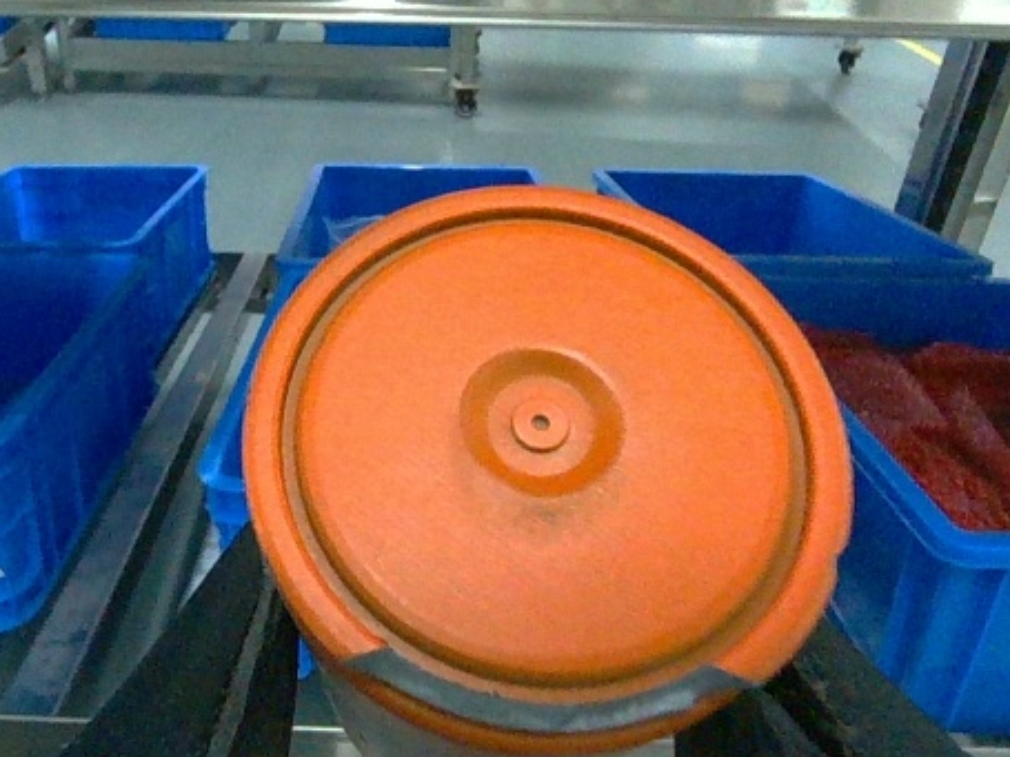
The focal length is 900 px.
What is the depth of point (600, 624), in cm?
6.5
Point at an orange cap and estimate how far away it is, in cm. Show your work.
Position in the image: (549, 480)
Opposite edges: (414, 207), (674, 727)
Size in pixels = sqrt((674 - 414)^2 + (727 - 207)^2) = 581 px
True size: about 4.1 cm
Depth = focal length * true size / size in pixels = 900 * 4.1 / 581 = 6.4 cm
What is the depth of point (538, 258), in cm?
7.1
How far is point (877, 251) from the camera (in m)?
1.057
